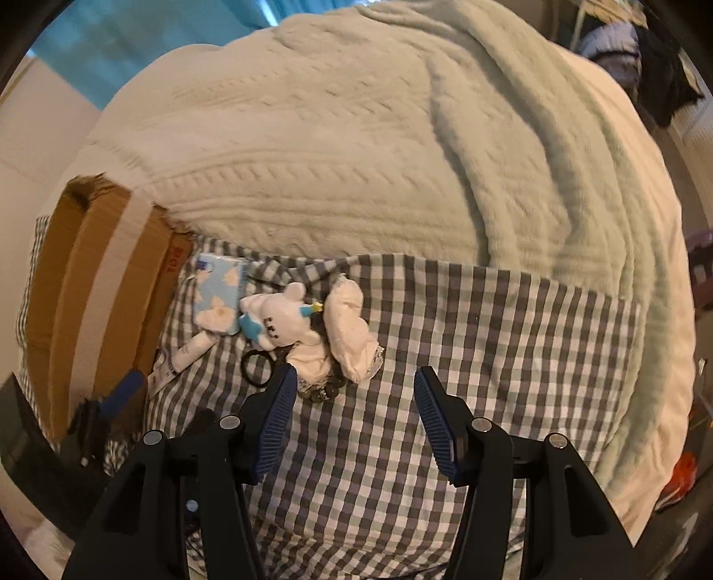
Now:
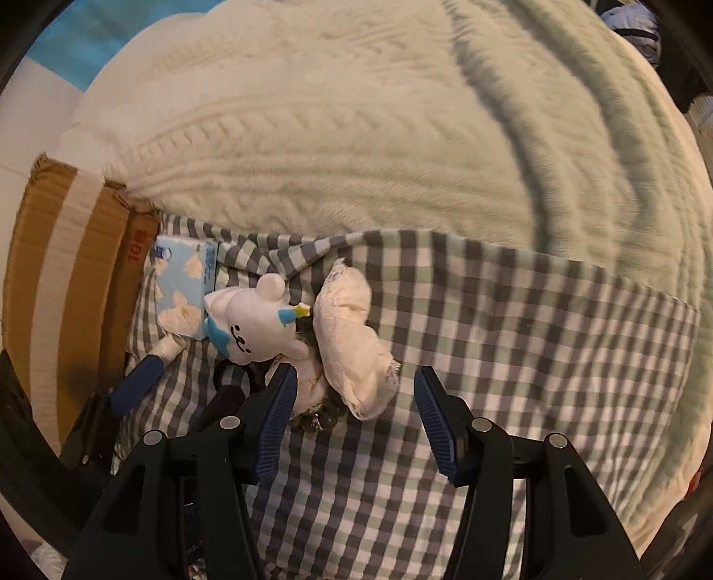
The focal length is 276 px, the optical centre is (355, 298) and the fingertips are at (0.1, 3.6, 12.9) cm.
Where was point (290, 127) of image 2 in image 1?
[307, 178]
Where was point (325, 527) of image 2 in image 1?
[327, 486]
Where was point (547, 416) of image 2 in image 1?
[499, 389]
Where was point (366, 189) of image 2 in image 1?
[360, 226]
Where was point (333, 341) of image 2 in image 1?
[338, 326]
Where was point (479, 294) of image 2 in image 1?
[438, 297]
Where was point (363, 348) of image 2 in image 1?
[357, 330]
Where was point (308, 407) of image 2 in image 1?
[317, 380]
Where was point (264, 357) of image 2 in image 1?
[286, 342]
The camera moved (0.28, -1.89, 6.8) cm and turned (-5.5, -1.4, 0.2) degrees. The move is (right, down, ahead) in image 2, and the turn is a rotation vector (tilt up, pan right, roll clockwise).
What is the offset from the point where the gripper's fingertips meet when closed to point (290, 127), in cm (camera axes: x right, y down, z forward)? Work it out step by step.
Match in image 1: (307, 178)
Lens distortion: too large to triangulate
Depth: about 14.6 cm
Right of the camera: about -4.1 cm
Down from the camera: about -10.8 cm
Offset = (right, down, depth) - fingertips = (-4.1, -10.8, 14.6) - (0.1, 3.6, 12.9) = (-4.2, -14.4, 1.7) cm
Is that point where the fingertips would close? no
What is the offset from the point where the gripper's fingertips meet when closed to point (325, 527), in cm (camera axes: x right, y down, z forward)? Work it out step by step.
Match in image 1: (327, 486)
Lens distortion: too large to triangulate
Depth: about 14.3 cm
Right of the camera: about -2.1 cm
Down from the camera: about 16.0 cm
Offset = (right, down, depth) - fingertips = (-2.1, 16.0, 14.3) - (0.1, 3.6, 12.9) = (-2.2, 12.4, 1.4) cm
Is that point where the fingertips would close? no
